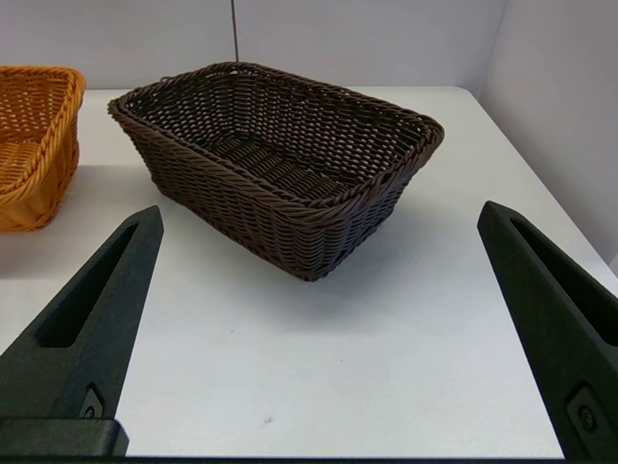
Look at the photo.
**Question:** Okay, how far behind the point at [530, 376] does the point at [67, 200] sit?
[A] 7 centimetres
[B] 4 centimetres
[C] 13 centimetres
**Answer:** C

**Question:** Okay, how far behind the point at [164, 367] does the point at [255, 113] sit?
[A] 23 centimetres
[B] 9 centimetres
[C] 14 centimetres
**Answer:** A

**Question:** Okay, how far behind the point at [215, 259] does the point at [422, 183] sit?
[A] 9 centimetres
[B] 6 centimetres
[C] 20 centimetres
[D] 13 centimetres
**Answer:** D

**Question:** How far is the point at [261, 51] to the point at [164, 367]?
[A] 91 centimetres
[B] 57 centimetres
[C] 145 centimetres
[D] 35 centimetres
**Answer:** B

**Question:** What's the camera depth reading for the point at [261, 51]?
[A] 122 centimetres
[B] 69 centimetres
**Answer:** B

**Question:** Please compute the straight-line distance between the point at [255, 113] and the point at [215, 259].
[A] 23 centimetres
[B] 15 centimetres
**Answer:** A

